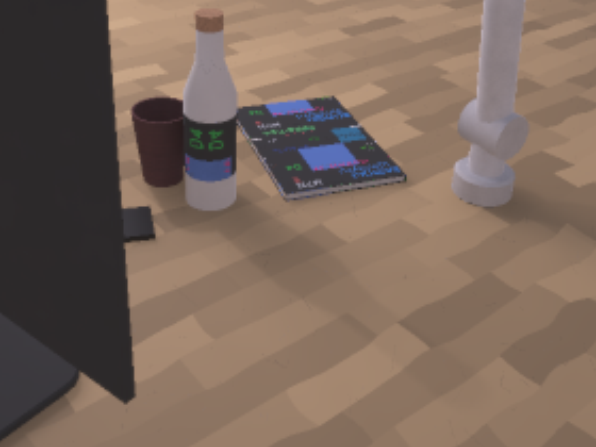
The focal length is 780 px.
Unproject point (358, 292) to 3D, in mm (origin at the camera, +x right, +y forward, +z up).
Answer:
(62, 799, -69)

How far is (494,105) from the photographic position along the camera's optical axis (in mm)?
872

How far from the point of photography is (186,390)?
0.683m

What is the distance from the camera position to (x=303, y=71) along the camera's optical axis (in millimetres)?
1251

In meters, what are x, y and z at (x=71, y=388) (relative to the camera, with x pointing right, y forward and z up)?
(-0.191, 0.676, -0.137)

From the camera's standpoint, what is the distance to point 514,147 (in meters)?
0.907

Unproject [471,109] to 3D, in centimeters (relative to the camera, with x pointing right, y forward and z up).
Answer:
(20.6, 90.8, 13.5)

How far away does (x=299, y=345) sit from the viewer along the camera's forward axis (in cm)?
73.4

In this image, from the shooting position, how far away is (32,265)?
474mm

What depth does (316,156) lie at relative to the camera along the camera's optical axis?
1002 millimetres

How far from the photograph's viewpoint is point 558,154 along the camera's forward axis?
1.058 m

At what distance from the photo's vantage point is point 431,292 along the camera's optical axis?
0.805 meters
